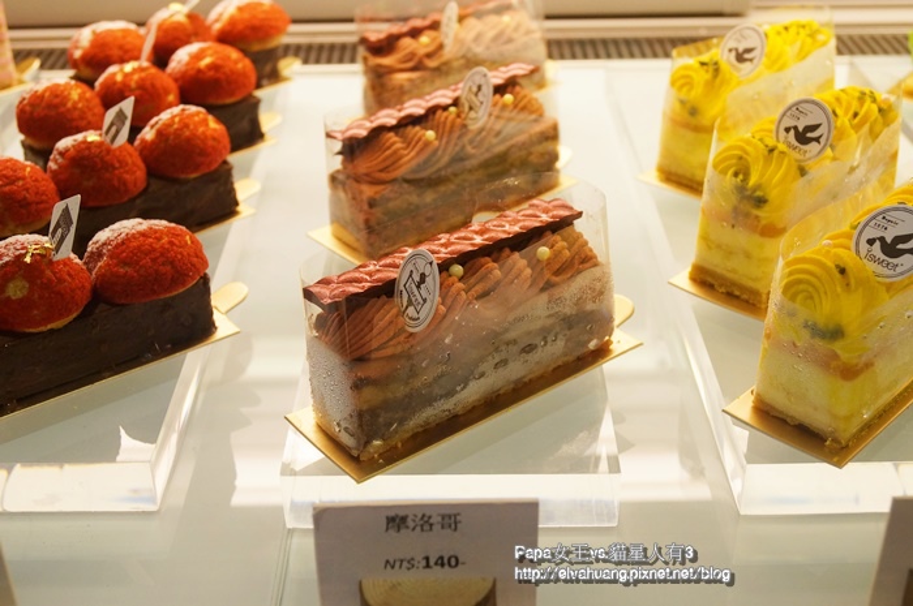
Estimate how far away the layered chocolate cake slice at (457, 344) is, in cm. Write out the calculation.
Edges: (310, 385), (611, 276)
Physical size ≈ 11.3 cm
Size in pixels = √((611 − 310)² + (385 − 276)²) = 320 px
Focal length ≈ 1140 px
Depth = focal length × physical size ÷ size in pixels = 1140 × 11.3 ÷ 320 = 40.3 cm
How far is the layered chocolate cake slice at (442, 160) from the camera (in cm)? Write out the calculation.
Edges: (329, 200), (558, 123)
Physical size ≈ 11.1 cm
Size in pixels = √((558 − 329)² + (200 − 123)²) = 242 px
Depth = focal length × physical size ÷ size in pixels = 1140 × 11.1 ÷ 242 = 52.3 cm
